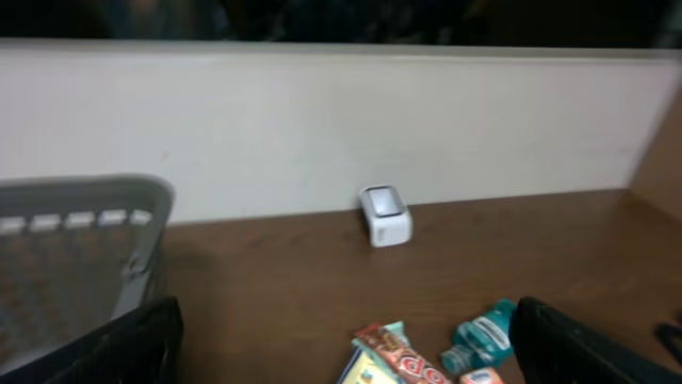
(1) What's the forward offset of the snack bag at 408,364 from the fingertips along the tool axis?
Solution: Around 25.1 cm
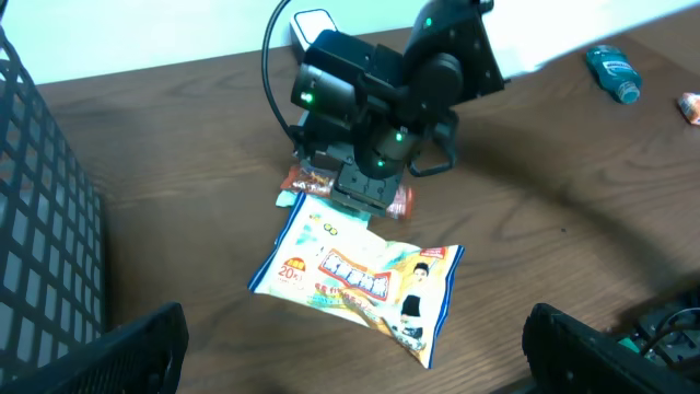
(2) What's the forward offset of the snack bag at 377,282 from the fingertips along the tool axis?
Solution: Around 24.4 cm
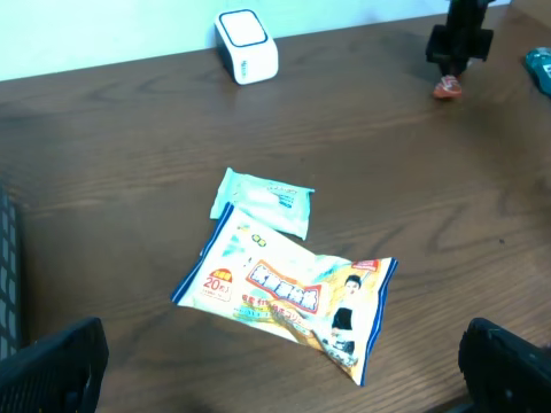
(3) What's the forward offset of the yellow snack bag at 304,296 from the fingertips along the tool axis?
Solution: Around 25.7 cm
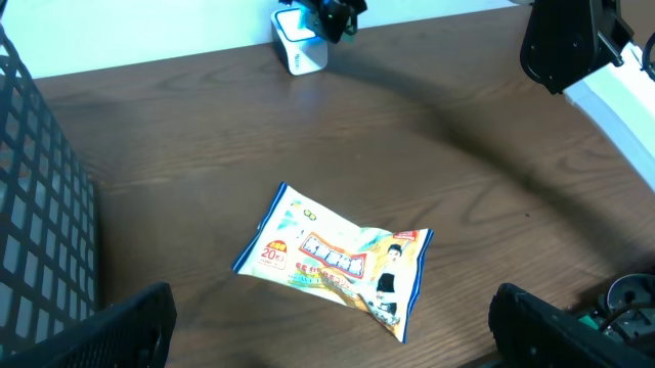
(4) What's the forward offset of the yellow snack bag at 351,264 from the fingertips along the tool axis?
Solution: Around 25.7 cm
